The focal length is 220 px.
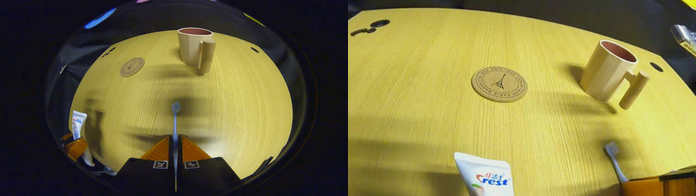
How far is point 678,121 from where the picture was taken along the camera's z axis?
388mm

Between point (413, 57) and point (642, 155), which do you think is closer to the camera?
point (642, 155)

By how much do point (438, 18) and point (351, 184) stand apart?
0.47 metres

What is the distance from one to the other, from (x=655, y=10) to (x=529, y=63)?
1.647 feet

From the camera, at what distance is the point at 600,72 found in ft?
1.15

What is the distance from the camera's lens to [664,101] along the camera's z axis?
0.44 meters

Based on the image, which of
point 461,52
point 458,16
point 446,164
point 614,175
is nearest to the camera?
point 446,164

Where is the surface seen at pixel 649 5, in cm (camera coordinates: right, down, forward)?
(39.6, -34.4, 53.6)

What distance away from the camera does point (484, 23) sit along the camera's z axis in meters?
0.52

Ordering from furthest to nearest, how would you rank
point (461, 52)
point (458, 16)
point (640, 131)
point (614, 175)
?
point (458, 16) → point (461, 52) → point (640, 131) → point (614, 175)

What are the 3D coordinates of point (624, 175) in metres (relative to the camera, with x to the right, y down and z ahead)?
(0.143, 0.113, 0.255)

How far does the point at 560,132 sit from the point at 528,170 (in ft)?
0.28

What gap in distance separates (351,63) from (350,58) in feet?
0.07

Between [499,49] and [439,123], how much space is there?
0.786 ft

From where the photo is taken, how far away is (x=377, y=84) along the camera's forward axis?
283 mm

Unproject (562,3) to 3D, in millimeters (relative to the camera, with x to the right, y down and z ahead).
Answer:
(118, -306, 558)

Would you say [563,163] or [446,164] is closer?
[446,164]

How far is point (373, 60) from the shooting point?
322mm

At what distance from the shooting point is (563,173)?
247 millimetres

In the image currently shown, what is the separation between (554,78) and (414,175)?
0.30 meters

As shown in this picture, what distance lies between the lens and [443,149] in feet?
0.77

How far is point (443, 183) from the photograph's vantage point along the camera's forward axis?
7.90 inches

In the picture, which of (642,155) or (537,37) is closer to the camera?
(642,155)
